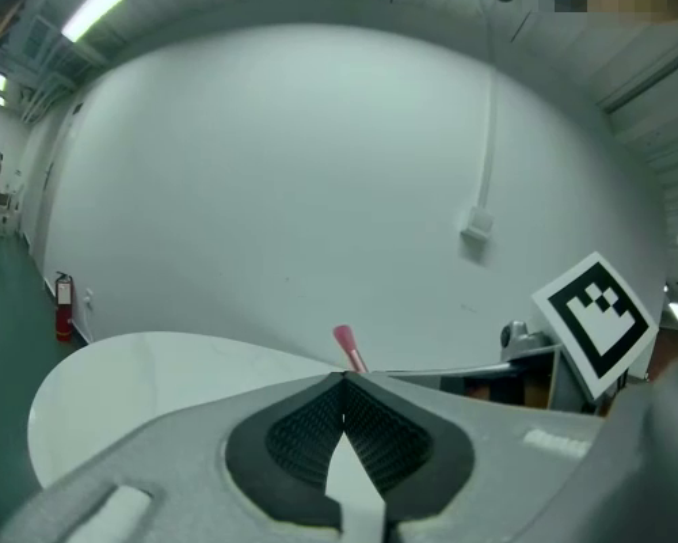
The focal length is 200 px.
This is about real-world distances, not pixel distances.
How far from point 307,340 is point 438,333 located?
1.365ft

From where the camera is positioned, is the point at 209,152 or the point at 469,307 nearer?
the point at 469,307

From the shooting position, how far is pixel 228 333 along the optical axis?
64.8 cm

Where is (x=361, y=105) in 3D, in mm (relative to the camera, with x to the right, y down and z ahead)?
(74, -591, 609)

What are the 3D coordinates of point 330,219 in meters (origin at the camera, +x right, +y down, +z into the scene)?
(-0.028, -0.161, 0.617)

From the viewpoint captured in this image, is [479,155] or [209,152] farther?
[209,152]

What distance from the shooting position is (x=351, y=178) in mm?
611

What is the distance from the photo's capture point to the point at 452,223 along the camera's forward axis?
23.00 inches

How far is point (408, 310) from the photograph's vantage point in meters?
0.597

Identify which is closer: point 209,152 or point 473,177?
point 473,177

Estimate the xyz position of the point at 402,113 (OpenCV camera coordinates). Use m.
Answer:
(0.216, -0.557, 0.596)

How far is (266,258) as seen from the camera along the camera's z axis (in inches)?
25.02

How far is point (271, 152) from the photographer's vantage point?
2.085 feet

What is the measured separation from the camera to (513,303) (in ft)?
1.856

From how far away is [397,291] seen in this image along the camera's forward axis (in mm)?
600

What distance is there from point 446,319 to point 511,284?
0.271 m

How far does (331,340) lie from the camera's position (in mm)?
617

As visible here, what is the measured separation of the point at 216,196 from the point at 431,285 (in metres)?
0.792

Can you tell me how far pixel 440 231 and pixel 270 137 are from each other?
65.9 cm

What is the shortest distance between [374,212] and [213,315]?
2.121 ft

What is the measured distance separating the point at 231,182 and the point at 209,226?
17.1 centimetres
